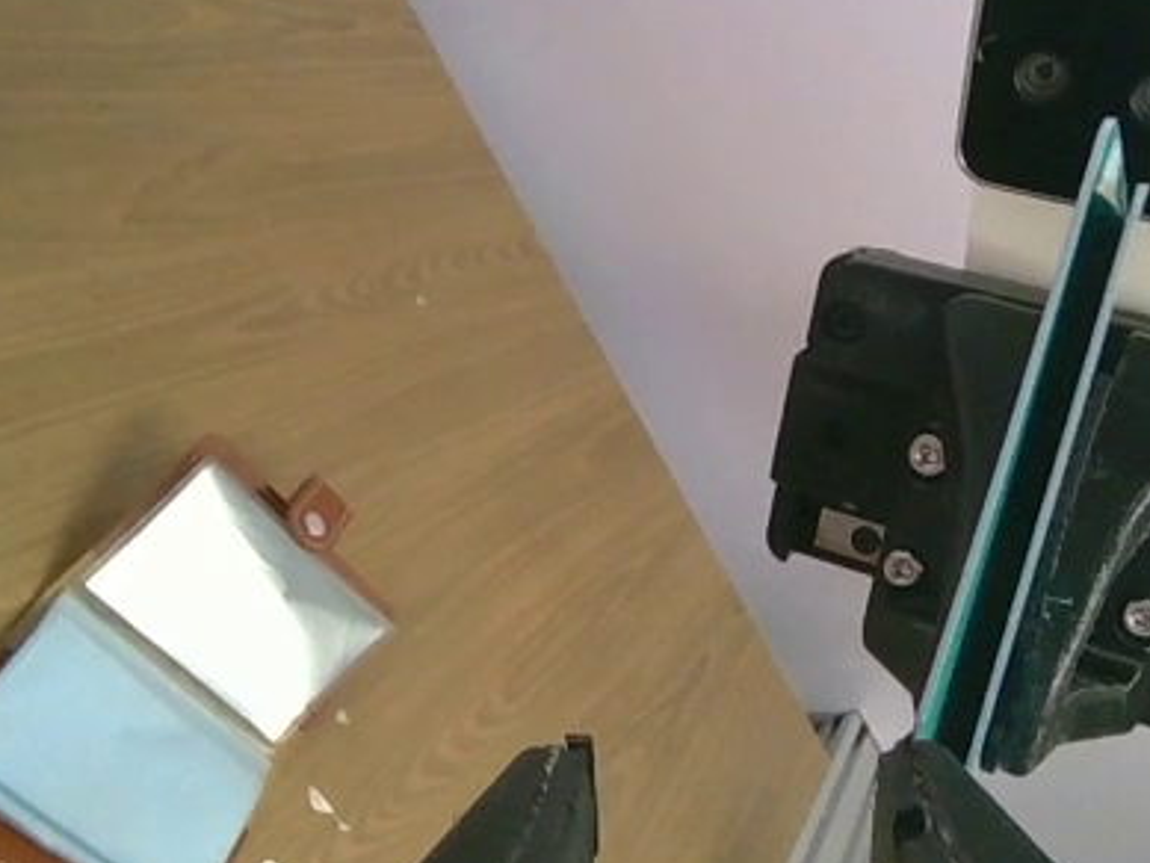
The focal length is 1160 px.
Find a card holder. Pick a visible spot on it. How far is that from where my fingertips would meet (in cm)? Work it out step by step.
Where the fingertips would meet: at (729, 812), depth ~ 9.5 cm
Card holder: at (214, 622), depth ~ 40.7 cm
Forward = object depth - fingertip depth = 40.7 - 9.5 = 31.2 cm
Right of the fingertips ~ -17.9 cm
Down from the fingertips ~ 4.5 cm
Distance = sqrt(forward**2 + right**2 + down**2) = sqrt(31.2**2 + (-17.9)**2 + 4.5**2) = 36.3 cm
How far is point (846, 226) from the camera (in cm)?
77.3
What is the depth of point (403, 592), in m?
0.522
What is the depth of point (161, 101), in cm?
52.5
